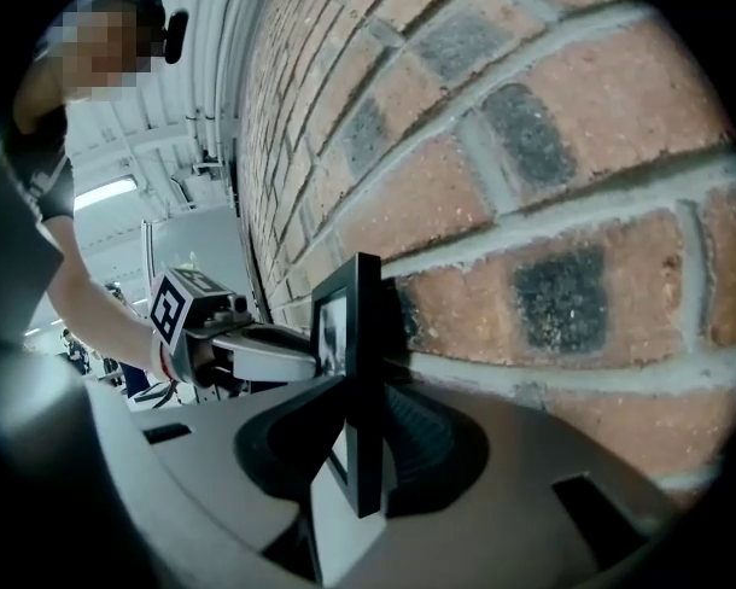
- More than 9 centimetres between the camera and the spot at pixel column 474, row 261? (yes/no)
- No
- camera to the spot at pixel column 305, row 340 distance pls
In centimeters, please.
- 19.9 centimetres
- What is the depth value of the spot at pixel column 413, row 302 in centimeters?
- 10.2 centimetres
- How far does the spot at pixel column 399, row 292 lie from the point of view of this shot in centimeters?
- 10.8 centimetres
